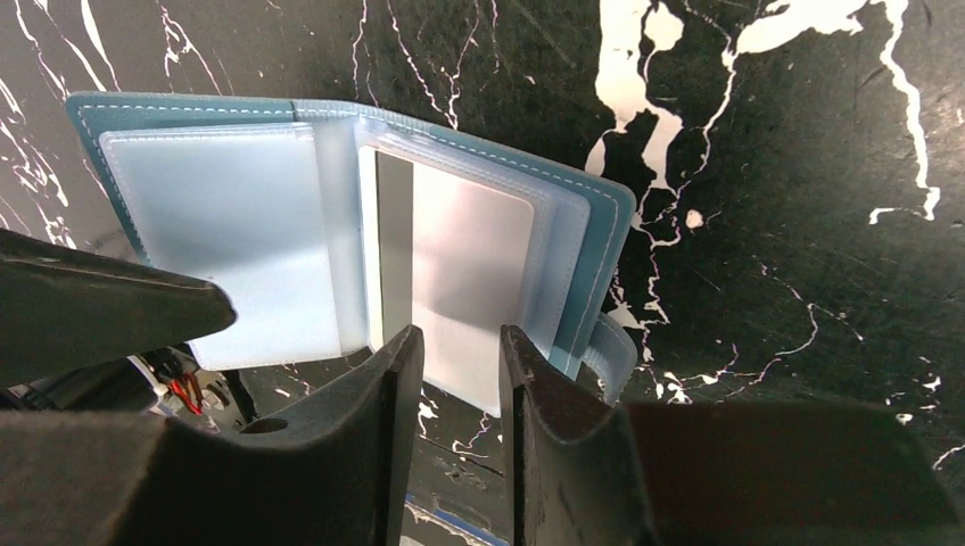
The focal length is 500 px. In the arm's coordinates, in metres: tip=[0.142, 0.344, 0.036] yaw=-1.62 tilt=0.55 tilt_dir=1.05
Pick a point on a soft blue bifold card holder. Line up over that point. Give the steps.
Soft blue bifold card holder: at (366, 222)
Where the gripper would land: (474, 316)
Offset right in the picture ~ -0.037 m
Offset up in the picture ~ 0.025 m
Picture right, in the arm's axes = (cos(yaw), sin(yaw)) = (cos(-1.62), sin(-1.62)) = (-0.049, -0.999)
Picture up, in the arm's axes = (-sin(yaw), cos(yaw)) = (0.999, -0.049)
Move = offset right * picture right + offset up * picture up = -0.037 * (-0.049, -0.999) + 0.025 * (0.999, -0.049) = (0.027, 0.036) m
Target = tip + move = (0.142, 0.344) + (0.027, 0.036) = (0.169, 0.380) m
Distance to move = sqrt(0.027**2 + 0.036**2) = 0.045 m
Lined up to begin with (within 0.02 m)? 0.045 >= 0.02, so no
